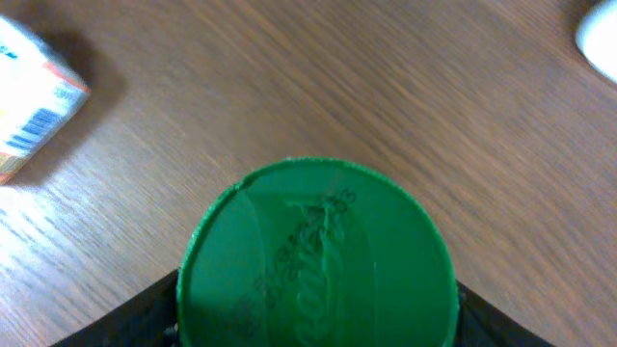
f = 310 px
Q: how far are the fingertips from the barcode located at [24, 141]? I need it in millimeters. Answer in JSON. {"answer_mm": 161}
